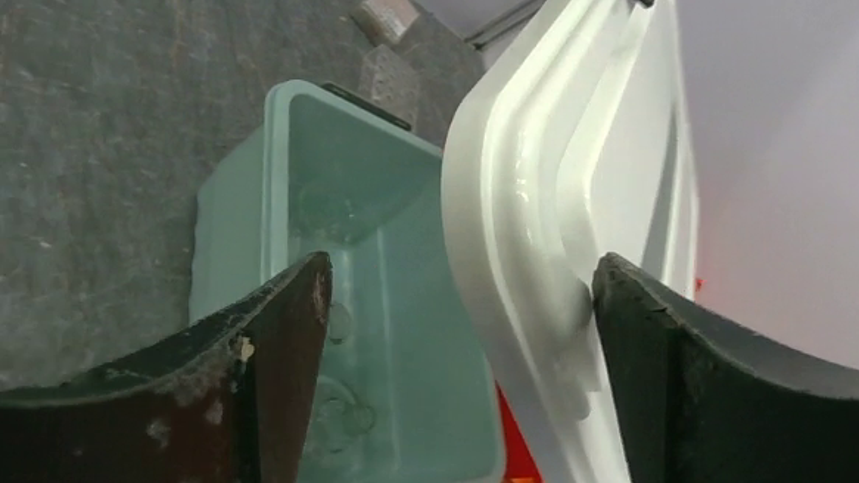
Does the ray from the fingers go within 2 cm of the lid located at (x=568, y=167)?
no

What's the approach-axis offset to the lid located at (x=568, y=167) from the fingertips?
Roughly 2.4 cm ahead of the tips.

